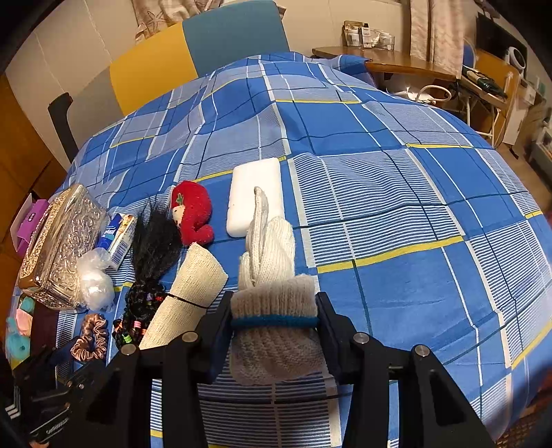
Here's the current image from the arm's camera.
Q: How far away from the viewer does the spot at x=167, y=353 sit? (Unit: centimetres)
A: 6.2 cm
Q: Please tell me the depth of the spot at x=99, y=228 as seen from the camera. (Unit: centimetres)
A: 24.5 cm
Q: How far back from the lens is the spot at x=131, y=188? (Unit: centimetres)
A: 32.4 cm
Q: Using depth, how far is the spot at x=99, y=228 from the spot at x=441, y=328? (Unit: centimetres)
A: 43.5 cm
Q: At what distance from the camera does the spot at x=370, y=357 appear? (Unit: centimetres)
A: 6.2 cm
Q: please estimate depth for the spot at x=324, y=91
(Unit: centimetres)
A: 33.9 cm
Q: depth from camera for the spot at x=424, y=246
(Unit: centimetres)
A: 16.5 cm
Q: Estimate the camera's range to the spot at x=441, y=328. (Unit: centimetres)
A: 12.3 cm
